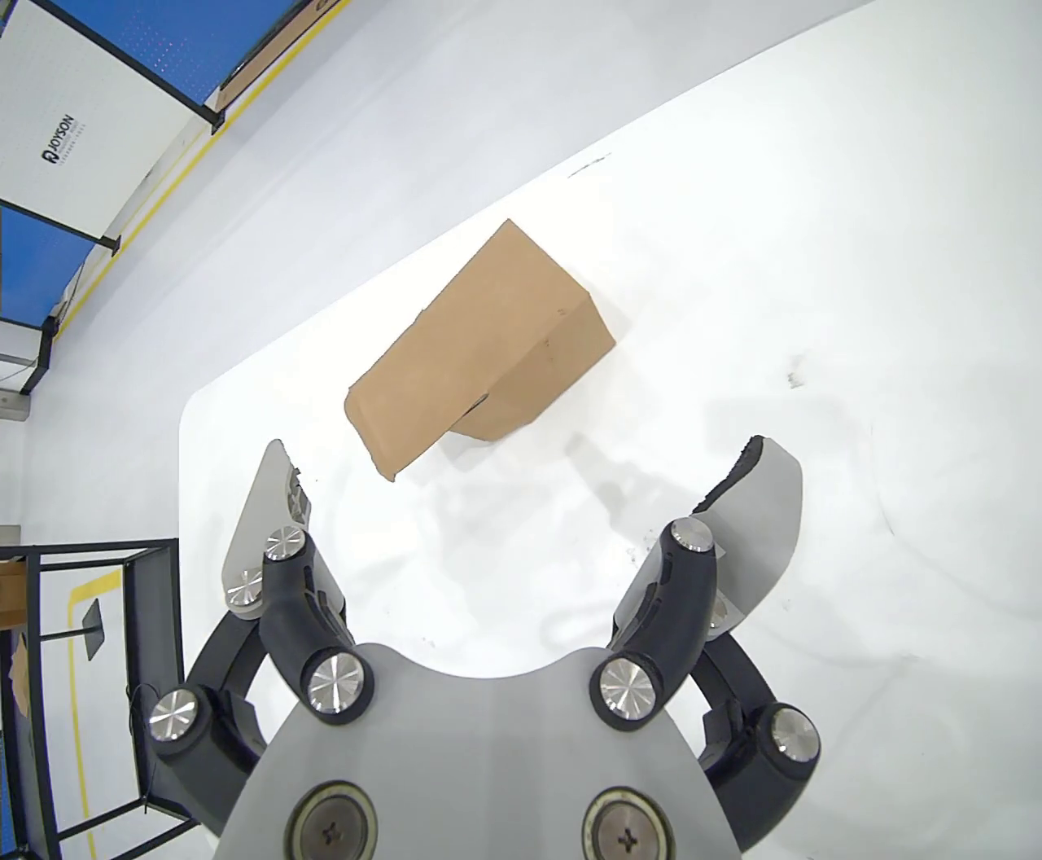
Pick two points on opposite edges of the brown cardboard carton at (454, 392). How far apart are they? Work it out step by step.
Real span: about 16.8 cm
Edges: (379, 472), (567, 275)
Apparent span = sqrt((567 - 379)^2 + (472 - 275)^2) = 272 px
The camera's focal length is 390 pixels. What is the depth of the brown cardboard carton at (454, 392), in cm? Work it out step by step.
Distance from the camera = focal length * real span / apparent span = 390 * 16.8 / 272 = 24.1 cm
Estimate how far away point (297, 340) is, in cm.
45.6
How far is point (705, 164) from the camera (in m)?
0.265
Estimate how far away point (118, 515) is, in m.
1.806
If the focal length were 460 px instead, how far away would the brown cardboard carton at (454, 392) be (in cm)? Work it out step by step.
Distance from the camera = focal length * real span / apparent span = 460 * 16.8 / 272 = 28.4 cm
